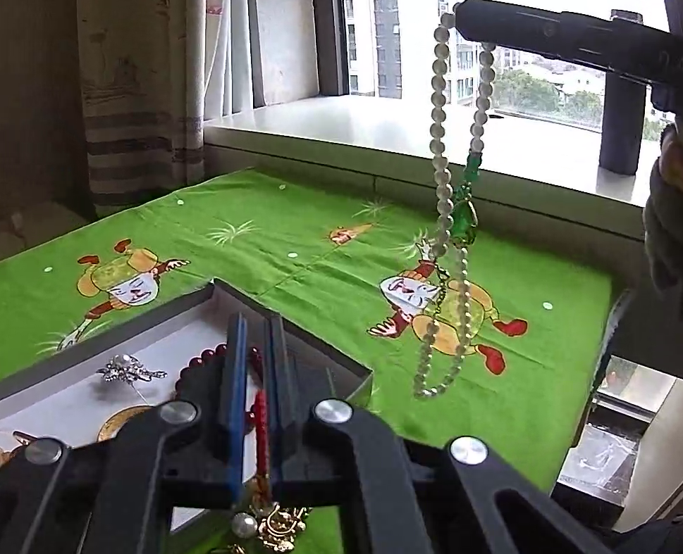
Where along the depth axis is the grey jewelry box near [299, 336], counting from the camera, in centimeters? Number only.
31.6
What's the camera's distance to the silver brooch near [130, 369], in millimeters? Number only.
280
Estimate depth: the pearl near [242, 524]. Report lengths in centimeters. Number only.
20.1
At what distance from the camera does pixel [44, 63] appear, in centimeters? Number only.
86.6
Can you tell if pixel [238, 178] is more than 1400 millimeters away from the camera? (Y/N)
N
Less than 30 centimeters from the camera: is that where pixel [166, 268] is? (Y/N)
N
